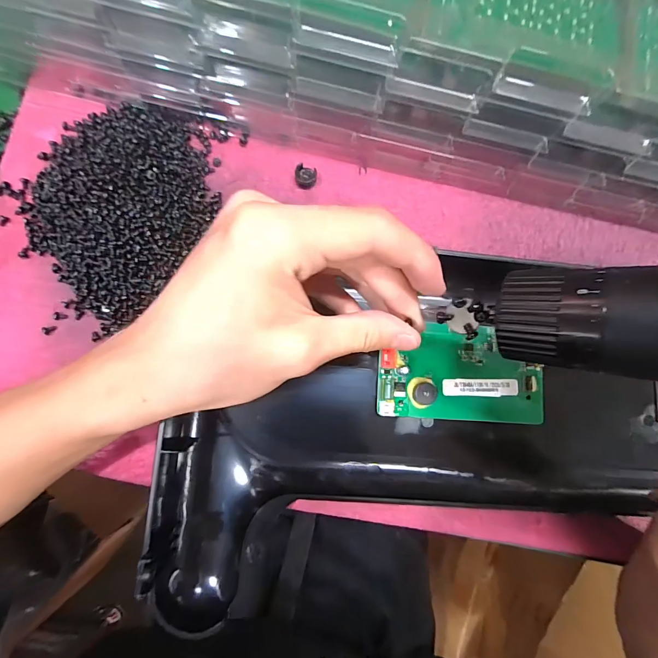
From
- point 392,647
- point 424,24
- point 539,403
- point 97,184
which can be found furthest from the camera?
point 392,647

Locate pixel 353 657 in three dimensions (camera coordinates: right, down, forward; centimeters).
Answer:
(2.1, 27.5, 30.6)

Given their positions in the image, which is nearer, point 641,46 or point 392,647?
point 641,46

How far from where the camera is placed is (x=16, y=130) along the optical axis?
229 mm

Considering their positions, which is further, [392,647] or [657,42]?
[392,647]

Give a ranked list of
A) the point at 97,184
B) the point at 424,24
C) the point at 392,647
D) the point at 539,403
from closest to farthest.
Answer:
the point at 424,24, the point at 97,184, the point at 539,403, the point at 392,647

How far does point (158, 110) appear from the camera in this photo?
0.779ft

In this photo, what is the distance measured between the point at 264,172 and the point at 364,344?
15.2 cm

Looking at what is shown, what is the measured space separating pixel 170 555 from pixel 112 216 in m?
0.19

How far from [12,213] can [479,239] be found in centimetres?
29.8

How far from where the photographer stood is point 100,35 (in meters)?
0.19

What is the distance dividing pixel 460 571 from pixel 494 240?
0.77 m

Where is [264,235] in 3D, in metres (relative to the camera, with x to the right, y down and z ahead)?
(-0.020, -0.030, 0.116)

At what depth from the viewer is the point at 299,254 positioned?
4.75 inches

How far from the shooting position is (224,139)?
0.802ft

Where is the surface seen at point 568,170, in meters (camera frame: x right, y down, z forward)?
(0.154, -0.102, 0.235)

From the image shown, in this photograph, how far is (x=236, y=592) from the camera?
195 mm

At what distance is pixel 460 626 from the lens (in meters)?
0.72

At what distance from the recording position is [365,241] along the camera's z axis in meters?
0.13

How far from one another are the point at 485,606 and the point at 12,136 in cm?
97.8

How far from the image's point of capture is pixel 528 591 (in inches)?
25.06

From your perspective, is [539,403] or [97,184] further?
[539,403]

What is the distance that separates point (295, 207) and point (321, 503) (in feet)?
0.59
